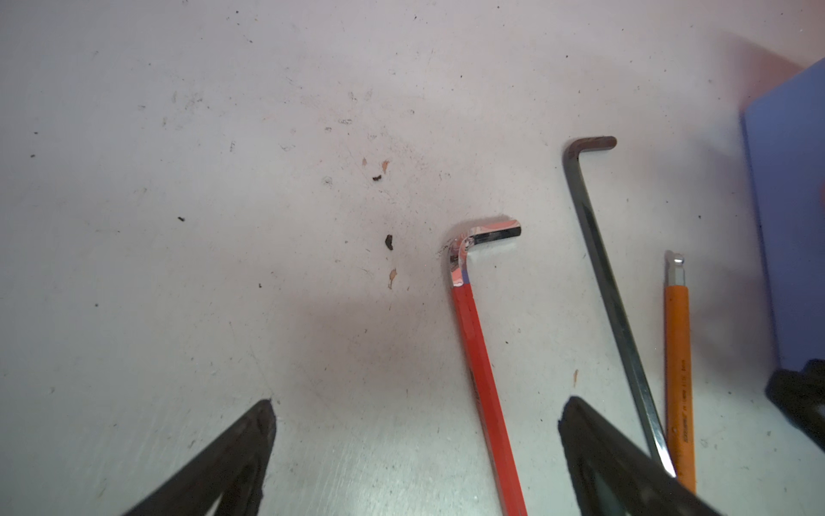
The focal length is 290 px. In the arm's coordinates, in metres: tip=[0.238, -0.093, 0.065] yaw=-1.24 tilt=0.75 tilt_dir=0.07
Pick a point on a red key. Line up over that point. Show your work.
Red key: pixel (477, 348)
Where the gripper would land: (386, 389)
Offset right in the picture ≈ 0.047 m
Offset up in the picture ≈ 0.018 m
Picture right, in the arm's axes = (cos(yaw), sin(yaw)) = (cos(-1.24), sin(-1.24)) = (0.325, -0.946)
Picture up, in the arm's axes = (-sin(yaw), cos(yaw)) = (0.946, 0.325)
Move = offset right × picture right + offset up × picture up = 0.047 × (0.325, -0.946) + 0.018 × (0.946, 0.325) = (0.032, -0.039) m
New position = tip + move = (0.238, -0.093) + (0.032, -0.039) = (0.270, -0.132) m
Length of the move = √(0.032² + (-0.039)²) = 0.050 m
Already lined up (within 0.02 m)? 0.050 ≥ 0.02, so no
